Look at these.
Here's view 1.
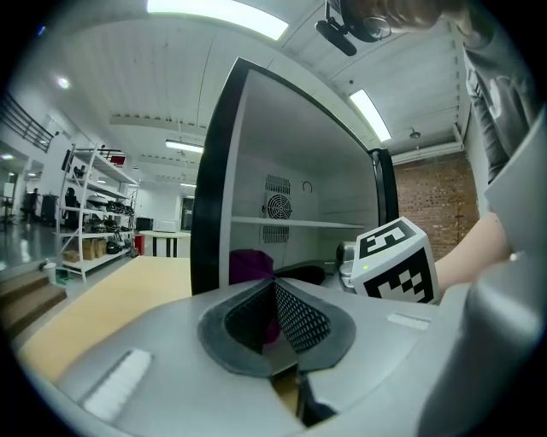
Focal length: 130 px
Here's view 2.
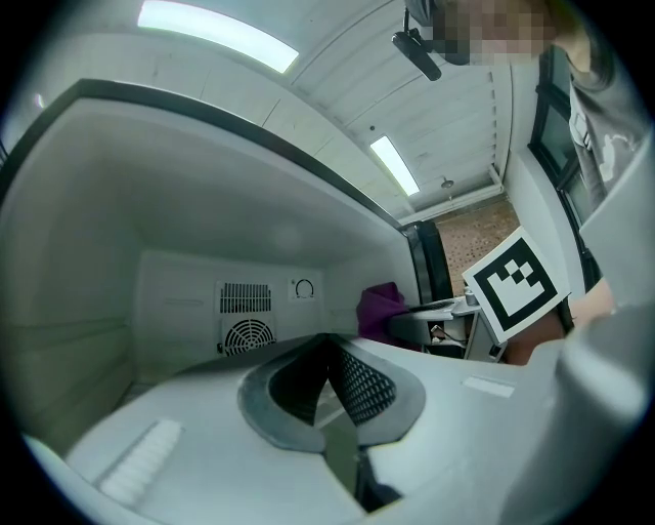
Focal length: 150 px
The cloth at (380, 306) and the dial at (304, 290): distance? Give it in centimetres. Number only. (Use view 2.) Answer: 17.8
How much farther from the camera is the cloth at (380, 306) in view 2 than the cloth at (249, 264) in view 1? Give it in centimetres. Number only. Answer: 4.3
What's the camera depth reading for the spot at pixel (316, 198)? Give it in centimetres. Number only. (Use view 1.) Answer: 46.6
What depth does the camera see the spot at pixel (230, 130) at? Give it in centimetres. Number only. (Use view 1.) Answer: 10.7
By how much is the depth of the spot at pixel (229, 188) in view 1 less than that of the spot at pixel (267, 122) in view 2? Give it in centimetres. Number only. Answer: 116.1
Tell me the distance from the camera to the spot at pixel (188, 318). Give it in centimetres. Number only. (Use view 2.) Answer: 17.2
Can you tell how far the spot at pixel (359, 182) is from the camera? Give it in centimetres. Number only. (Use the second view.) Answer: 233.0
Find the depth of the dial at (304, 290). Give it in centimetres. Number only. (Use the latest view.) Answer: 32.9
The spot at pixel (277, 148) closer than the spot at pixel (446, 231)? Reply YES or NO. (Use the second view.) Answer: YES.
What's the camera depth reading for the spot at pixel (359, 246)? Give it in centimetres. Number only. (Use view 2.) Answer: 24.3
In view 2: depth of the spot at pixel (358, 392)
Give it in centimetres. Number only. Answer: 7.0
